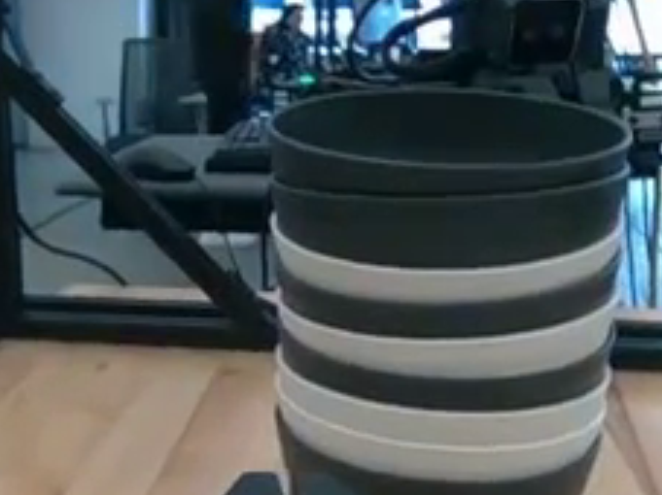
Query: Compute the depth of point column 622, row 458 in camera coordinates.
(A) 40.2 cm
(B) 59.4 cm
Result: B
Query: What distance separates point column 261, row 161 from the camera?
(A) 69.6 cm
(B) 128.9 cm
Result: B
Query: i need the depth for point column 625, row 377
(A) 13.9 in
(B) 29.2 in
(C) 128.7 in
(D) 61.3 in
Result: B
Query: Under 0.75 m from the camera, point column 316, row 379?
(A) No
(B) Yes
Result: B
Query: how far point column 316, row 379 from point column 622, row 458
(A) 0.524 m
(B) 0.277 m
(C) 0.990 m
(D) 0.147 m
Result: B
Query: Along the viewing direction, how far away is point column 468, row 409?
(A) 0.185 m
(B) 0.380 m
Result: B
